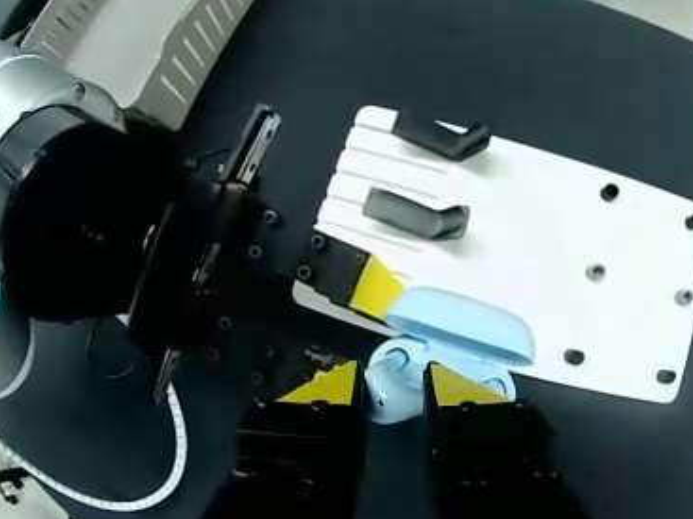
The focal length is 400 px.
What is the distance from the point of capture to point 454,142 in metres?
0.254

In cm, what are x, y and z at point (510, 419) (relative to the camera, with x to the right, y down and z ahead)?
(3.7, 3.9, 8.3)

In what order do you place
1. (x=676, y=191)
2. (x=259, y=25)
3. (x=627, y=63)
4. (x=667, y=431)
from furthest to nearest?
1. (x=259, y=25)
2. (x=627, y=63)
3. (x=676, y=191)
4. (x=667, y=431)

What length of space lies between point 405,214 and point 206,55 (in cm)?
25.7

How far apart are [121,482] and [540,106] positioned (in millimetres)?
518

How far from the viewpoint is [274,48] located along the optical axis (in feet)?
1.106

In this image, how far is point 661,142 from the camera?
24.1 centimetres

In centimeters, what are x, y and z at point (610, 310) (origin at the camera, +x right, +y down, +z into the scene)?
(18.0, 4.0, 23.1)

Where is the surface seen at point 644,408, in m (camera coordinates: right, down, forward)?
(0.213, 0.119, 0.218)

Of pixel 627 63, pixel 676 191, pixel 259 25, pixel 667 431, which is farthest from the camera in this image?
pixel 259 25

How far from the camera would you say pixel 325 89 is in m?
0.315

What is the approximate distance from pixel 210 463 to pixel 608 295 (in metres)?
0.333

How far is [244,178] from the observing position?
155 millimetres

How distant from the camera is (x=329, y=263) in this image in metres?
0.138

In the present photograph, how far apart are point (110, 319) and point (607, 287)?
1.370 feet

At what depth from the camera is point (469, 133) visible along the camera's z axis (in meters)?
0.247

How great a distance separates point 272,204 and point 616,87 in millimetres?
306

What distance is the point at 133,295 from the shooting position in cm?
14.8

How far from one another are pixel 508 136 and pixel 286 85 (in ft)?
0.640

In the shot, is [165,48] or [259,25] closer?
[165,48]

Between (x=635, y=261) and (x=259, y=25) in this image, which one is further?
(x=259, y=25)

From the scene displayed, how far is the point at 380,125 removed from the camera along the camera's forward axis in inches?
11.42

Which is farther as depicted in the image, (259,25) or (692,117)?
(259,25)
